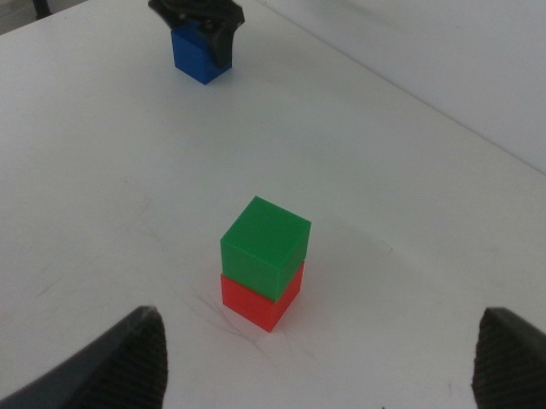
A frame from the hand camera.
So how far away from us is the point at (x=307, y=206) in this picture? Tell me briefly.
Roughly 20.8 inches from the viewpoint.
So how far away from us is the point at (x=272, y=364) in this picture? Tell me briefly.
Roughly 16.8 inches from the viewpoint.
So how far away from us is the point at (x=283, y=255) in this picture? Tell me briefly.
Roughly 14.8 inches from the viewpoint.
